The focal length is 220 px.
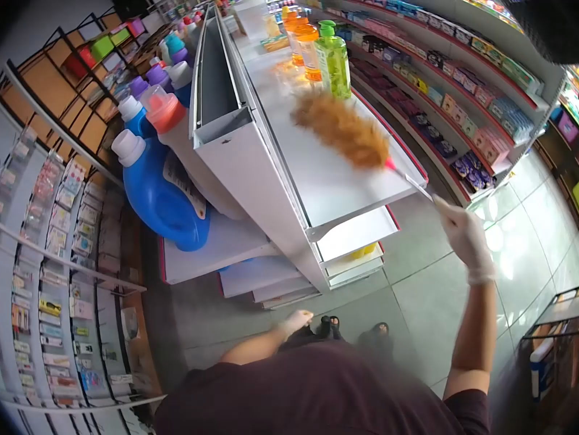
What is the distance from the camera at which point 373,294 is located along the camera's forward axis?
124.2 centimetres

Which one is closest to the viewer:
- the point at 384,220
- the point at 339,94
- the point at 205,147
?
the point at 205,147

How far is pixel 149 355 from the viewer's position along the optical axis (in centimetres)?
126.2

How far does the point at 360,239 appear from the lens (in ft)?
2.277

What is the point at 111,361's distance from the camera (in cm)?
95.9

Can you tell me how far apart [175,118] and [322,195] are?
1.053ft

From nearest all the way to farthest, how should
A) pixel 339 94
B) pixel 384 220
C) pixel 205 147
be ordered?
pixel 205 147 < pixel 339 94 < pixel 384 220

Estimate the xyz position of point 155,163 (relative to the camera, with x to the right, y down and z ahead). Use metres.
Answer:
(-0.239, -0.097, 0.339)

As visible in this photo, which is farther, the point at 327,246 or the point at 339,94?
the point at 327,246

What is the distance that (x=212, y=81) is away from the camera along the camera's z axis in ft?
0.782

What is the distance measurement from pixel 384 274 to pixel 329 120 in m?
1.105

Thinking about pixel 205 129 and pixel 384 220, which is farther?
pixel 384 220

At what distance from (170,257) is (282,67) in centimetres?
71.8

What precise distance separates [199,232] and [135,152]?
0.215m

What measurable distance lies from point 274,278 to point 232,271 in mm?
151

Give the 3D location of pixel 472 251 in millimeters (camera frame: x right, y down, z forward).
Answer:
(279, 50, 250)

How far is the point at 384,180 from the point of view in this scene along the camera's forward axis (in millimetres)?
452

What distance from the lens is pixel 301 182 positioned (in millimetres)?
490

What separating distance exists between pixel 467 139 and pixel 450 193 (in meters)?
0.421

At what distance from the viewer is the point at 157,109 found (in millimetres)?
257

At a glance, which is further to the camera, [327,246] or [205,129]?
[327,246]

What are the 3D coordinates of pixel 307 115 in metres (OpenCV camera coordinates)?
(0.043, -0.249, 0.501)

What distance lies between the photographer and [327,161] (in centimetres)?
49.5
